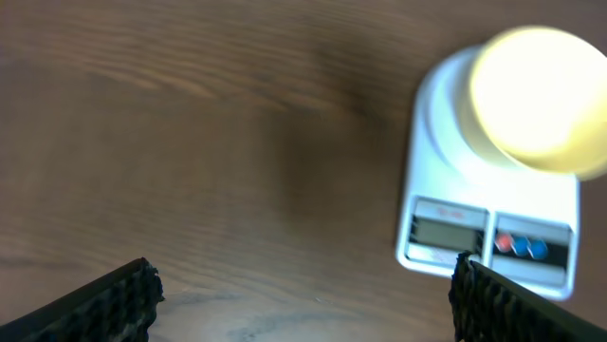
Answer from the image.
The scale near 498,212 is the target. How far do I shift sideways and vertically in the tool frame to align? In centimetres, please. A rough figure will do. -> Right: 17 centimetres; down: 8 centimetres.
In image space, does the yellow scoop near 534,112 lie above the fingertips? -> Yes.
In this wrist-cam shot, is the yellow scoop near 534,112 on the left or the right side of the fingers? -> Right.
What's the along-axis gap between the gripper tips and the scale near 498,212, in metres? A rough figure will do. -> Approximately 0.16 metres.
